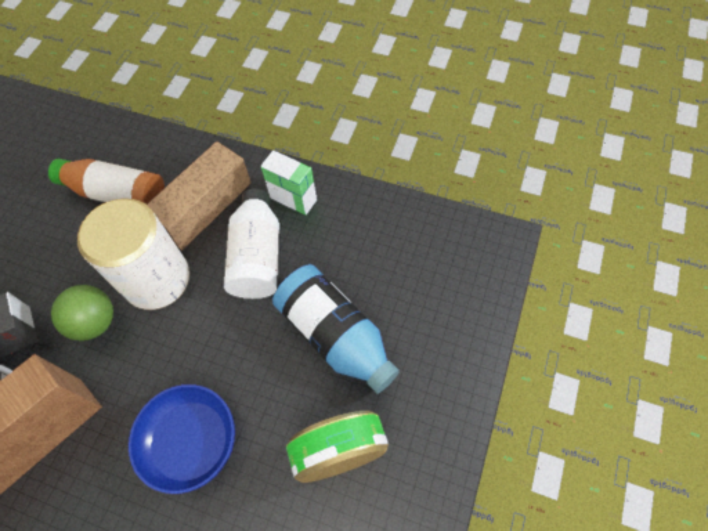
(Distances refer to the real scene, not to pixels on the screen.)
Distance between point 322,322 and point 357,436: 11.6cm
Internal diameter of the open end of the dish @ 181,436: 9.3cm
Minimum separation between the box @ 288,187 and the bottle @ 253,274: 1.1cm
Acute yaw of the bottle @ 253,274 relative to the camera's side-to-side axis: 88°
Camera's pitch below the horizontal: 63°
